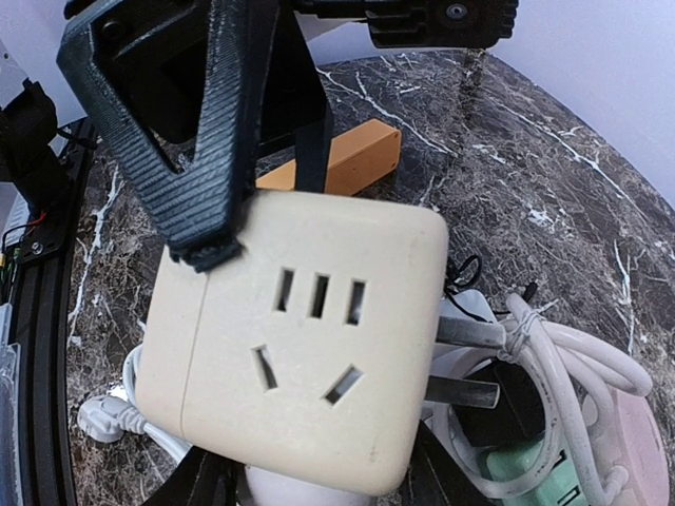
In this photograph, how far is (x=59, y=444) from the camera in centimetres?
19.8

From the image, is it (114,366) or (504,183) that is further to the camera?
(504,183)

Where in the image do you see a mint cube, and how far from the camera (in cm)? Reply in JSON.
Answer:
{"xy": [546, 481], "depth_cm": 10.6}

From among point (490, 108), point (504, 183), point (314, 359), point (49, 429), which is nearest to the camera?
point (314, 359)

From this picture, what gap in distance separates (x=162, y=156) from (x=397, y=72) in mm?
530

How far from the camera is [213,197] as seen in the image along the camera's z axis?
62 mm

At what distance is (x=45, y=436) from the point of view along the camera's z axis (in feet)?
0.654

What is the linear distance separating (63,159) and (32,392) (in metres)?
0.319

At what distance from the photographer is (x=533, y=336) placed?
99 mm

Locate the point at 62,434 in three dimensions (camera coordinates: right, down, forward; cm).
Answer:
(-20.4, 14.0, 20.2)

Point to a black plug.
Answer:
(506, 406)

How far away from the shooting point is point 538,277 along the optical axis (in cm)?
27.8

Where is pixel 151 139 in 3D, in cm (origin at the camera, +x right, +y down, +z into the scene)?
(-3.8, -2.4, 6.9)

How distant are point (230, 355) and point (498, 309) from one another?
0.828 feet

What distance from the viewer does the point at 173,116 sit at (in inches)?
4.07

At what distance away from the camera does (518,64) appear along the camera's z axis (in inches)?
21.98

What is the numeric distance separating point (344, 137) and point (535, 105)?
1.144ft

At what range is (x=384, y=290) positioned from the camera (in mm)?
60

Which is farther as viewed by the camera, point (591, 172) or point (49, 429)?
point (591, 172)
